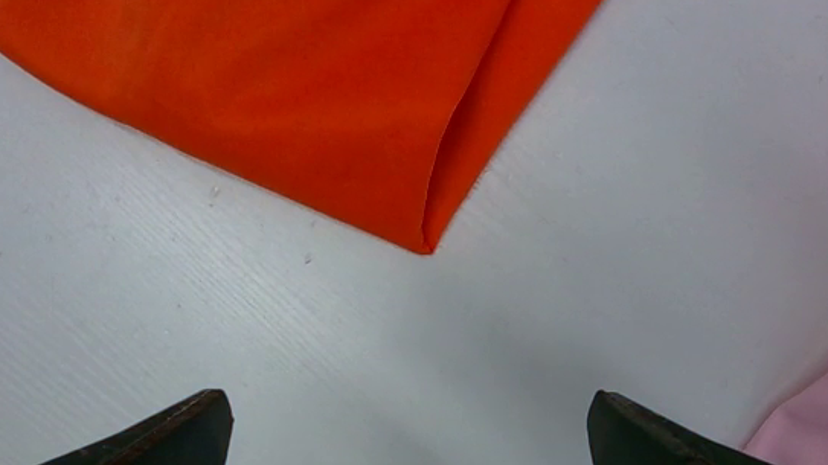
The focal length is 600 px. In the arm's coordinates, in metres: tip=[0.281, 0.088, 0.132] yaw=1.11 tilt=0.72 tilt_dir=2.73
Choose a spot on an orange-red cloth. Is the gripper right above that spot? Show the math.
Orange-red cloth: at (356, 84)
Where the gripper would land: (424, 326)
Offset right in the image ~ -0.027 m
Offset up in the image ~ 0.103 m
Image right, in the arm's axes = (cos(yaw), sin(yaw)) = (cos(1.11), sin(1.11)) = (0.445, 0.896)
Image up, in the arm's axes = (-sin(yaw), cos(yaw)) = (-0.896, 0.445)
Move = offset right * image right + offset up * image up = -0.027 * (0.445, 0.896) + 0.103 * (-0.896, 0.445) = (-0.104, 0.022) m
Goal = tip + move = (0.281, 0.088) + (-0.104, 0.022) = (0.177, 0.110) m
Distance to move = sqrt((-0.104)**2 + 0.022**2) = 0.106 m
Lined up (within 0.02 m)? 0.106 >= 0.02, so no
